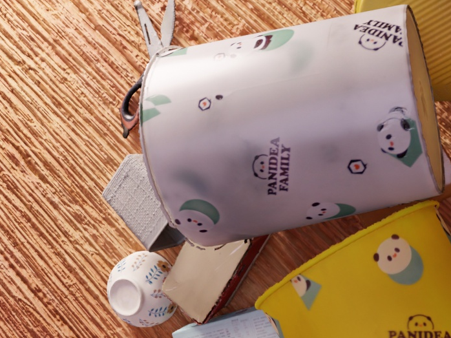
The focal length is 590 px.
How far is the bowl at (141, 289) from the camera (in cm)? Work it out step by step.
Endpoints: (141, 250), (141, 327)
Actual span: about 11.2 cm
Apparent span = 327 - 250 = 77 px
Depth = focal length * actual span / apparent span = 590 * 11.2 / 77 = 85.8 cm
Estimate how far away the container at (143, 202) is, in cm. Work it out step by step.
Endpoints: (127, 154), (174, 246)
Actual span: about 14.5 cm
Apparent span = sqrt((174 - 127)^2 + (246 - 154)^2) = 103 px
Depth = focal length * actual span / apparent span = 590 * 14.5 / 103 = 83.1 cm
